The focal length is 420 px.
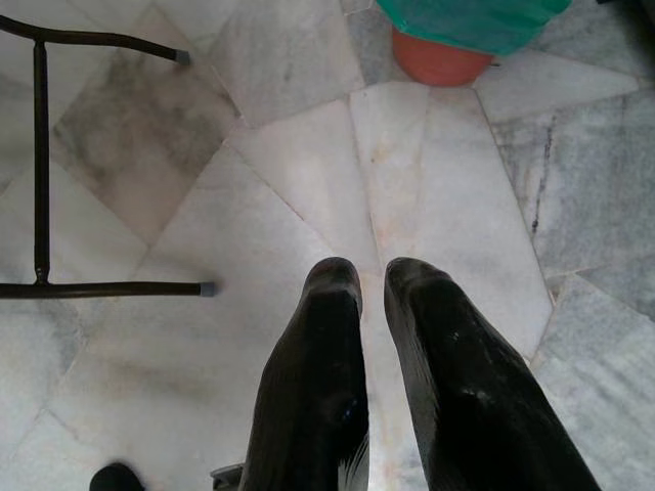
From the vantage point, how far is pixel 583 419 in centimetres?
62.2

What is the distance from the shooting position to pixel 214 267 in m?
0.711

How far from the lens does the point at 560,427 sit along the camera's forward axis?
62 mm

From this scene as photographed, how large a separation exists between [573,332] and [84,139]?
0.941 metres

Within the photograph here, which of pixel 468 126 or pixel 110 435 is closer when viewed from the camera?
pixel 110 435

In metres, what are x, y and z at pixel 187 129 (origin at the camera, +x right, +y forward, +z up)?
(-0.268, 0.783, 0.212)

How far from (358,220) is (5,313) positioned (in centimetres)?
63.5

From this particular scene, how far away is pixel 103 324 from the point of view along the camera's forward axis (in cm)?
69.7

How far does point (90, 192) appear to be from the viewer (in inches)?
30.09

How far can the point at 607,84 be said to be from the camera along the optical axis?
2.503ft

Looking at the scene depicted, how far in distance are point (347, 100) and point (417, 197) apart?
231 millimetres

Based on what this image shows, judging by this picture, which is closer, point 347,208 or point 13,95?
point 347,208

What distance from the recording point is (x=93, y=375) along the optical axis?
67.7 cm

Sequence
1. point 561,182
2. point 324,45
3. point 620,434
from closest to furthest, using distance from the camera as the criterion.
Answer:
point 620,434 < point 561,182 < point 324,45

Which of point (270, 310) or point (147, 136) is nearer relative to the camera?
point (270, 310)

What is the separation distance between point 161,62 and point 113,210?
0.316 metres

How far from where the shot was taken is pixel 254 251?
713 millimetres

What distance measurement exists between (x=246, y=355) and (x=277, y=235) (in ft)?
0.678

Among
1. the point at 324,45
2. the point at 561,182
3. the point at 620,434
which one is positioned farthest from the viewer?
the point at 324,45

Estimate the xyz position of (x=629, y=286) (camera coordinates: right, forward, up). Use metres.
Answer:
(0.491, 0.669, -0.076)

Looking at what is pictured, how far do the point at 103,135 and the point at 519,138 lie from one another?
78.2 centimetres

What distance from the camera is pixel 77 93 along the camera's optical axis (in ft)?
2.701

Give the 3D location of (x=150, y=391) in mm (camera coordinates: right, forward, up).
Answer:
(-288, 665, -245)
